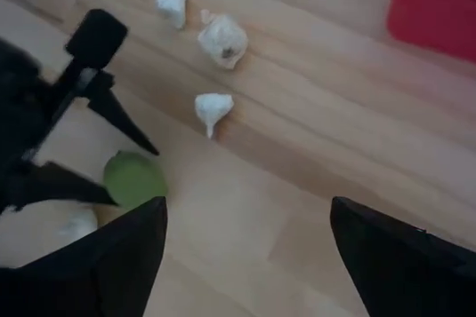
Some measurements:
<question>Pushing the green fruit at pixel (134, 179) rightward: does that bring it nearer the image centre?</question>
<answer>yes</answer>
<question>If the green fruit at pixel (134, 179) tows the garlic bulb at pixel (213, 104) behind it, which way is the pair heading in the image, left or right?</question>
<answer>left</answer>
